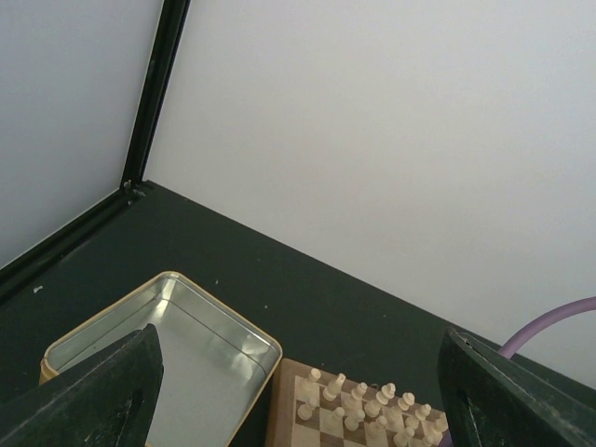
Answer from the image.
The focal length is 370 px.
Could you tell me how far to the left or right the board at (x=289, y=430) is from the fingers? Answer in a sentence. Relative to the jaws, the side-to-side position of the board at (x=289, y=430) is 1.4 centimeters to the left.
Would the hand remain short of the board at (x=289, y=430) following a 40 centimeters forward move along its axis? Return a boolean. False
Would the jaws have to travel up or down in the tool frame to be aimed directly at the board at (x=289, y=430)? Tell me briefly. Move down.
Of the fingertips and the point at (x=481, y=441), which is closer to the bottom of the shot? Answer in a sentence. The point at (x=481, y=441) is closer to the bottom edge than the fingertips.
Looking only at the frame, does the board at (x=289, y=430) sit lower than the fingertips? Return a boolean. True.
